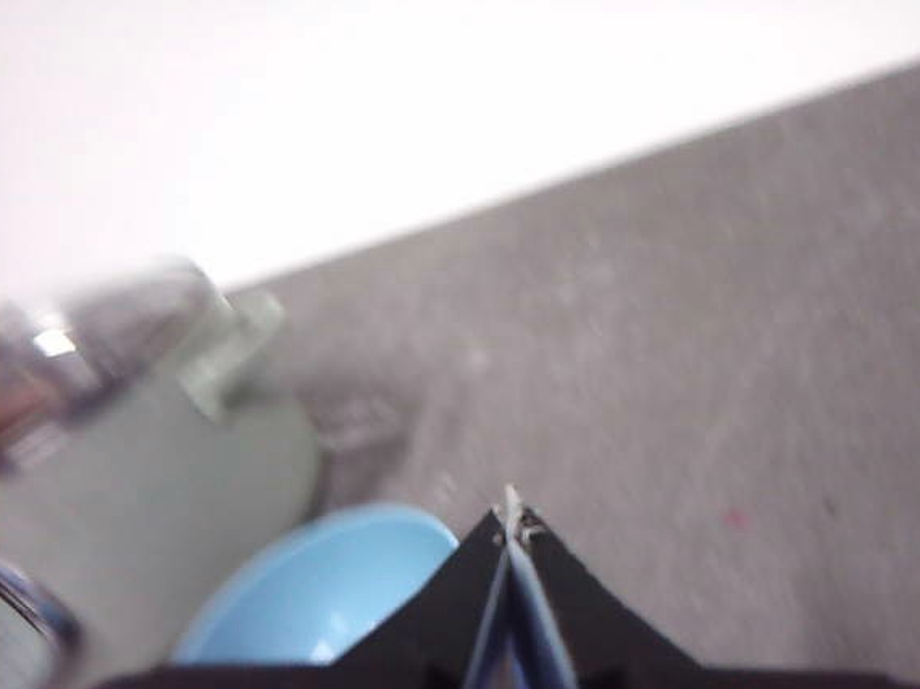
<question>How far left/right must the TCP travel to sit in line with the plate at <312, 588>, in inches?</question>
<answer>3.3 to the left</answer>
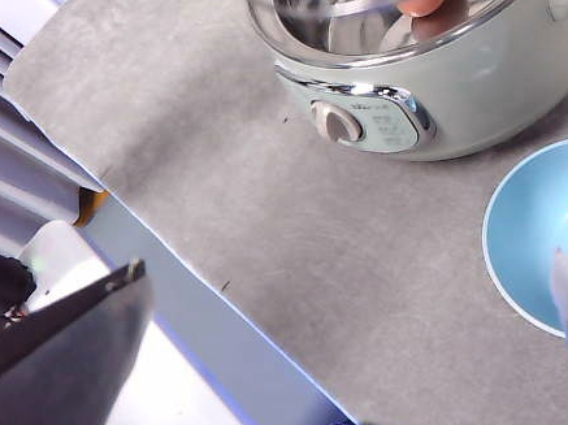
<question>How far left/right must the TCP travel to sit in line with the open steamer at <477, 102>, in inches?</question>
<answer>3.0 to the right</answer>
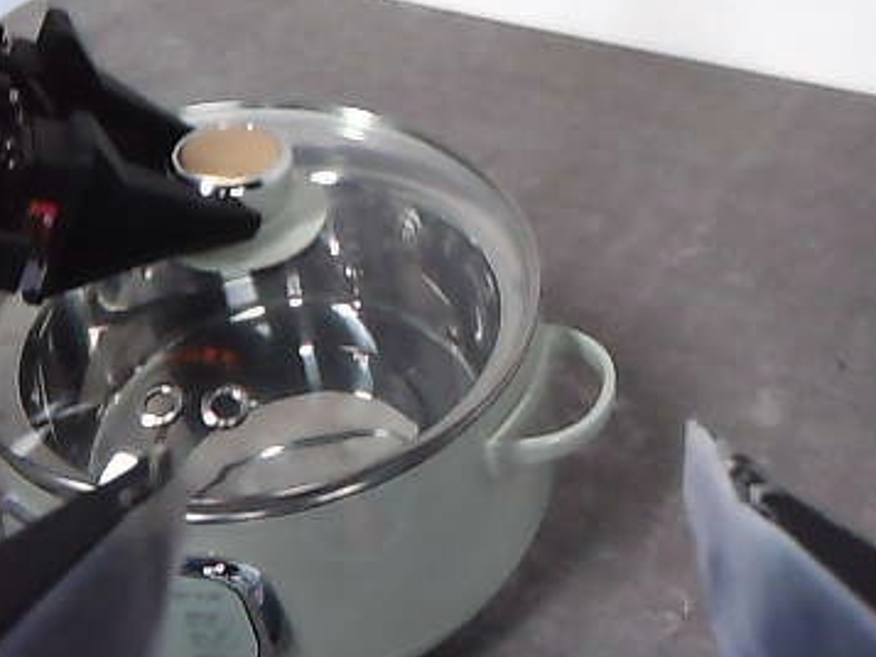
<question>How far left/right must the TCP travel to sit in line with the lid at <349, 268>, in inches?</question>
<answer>1.8 to the left</answer>
